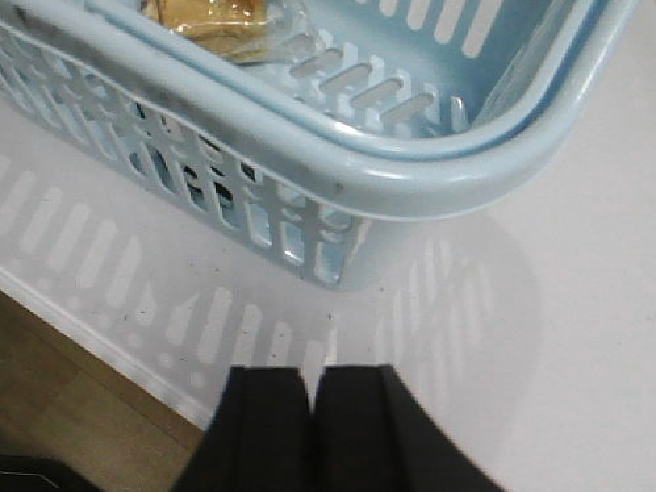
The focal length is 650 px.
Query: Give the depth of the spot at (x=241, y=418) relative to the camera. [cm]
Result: ~9.6 centimetres
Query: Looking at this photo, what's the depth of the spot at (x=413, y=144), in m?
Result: ~0.178 metres
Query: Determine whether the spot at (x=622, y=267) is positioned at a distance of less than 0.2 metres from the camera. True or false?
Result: false
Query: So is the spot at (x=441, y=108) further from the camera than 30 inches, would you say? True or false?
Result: false
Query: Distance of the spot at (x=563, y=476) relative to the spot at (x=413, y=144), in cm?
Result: ~22.7 centimetres
